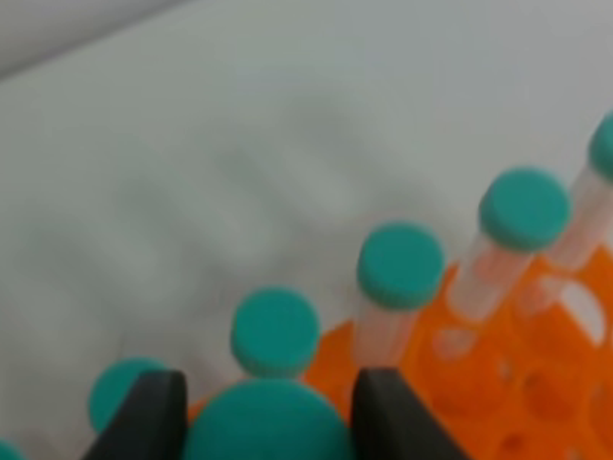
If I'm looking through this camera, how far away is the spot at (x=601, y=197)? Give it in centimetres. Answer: 26.1 centimetres.
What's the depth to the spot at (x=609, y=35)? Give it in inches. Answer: 17.1 inches.
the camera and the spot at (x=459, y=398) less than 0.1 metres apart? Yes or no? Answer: No.
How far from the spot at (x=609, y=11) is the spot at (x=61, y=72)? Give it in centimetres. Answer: 25.3 centimetres.
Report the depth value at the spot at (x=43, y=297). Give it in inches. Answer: 14.1 inches.
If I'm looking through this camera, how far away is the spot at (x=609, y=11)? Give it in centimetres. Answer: 44.2 centimetres.
